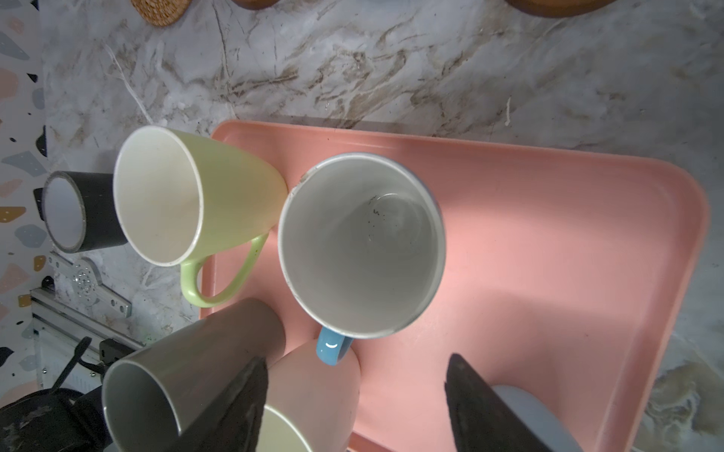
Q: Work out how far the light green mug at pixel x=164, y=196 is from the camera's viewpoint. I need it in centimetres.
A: 19.2
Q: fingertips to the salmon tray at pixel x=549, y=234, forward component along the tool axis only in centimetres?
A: 9.2
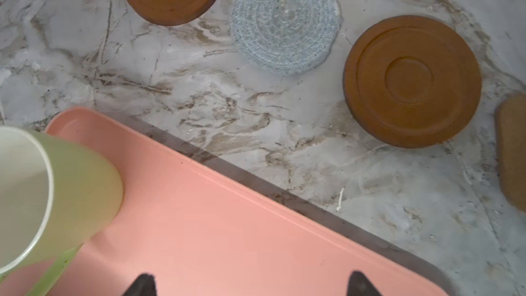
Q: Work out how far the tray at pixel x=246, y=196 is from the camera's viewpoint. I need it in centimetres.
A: 27.0
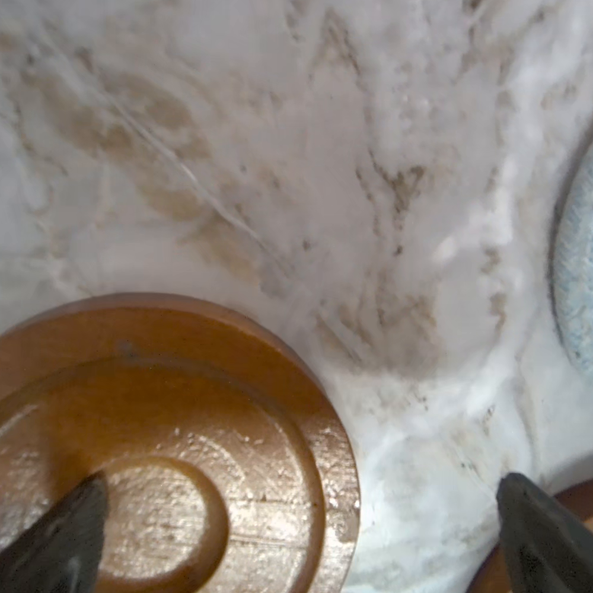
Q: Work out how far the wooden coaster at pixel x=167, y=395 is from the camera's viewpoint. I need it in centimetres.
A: 9.3
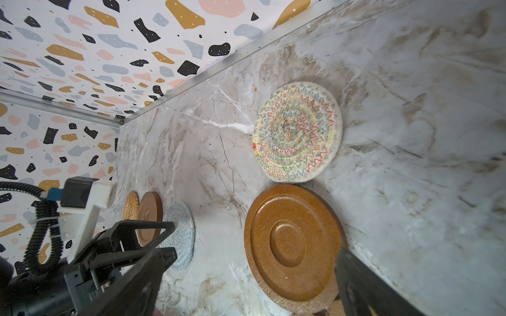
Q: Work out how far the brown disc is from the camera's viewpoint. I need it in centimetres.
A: 17.9
